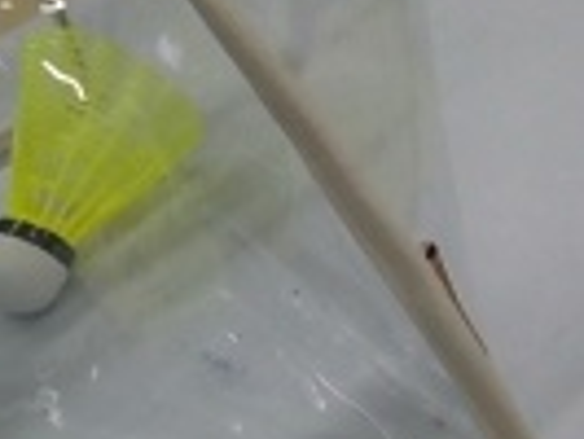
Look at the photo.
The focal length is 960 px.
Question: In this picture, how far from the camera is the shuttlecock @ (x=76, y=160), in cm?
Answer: around 29.9 centimetres

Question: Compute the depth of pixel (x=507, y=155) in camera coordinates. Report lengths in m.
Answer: around 0.300 metres

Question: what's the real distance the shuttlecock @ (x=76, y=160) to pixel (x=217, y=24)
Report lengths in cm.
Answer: around 13.8 centimetres

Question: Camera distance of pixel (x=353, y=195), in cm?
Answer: around 18.1 centimetres

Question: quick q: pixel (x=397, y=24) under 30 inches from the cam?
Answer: yes

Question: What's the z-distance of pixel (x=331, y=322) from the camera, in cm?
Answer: around 26.3 centimetres

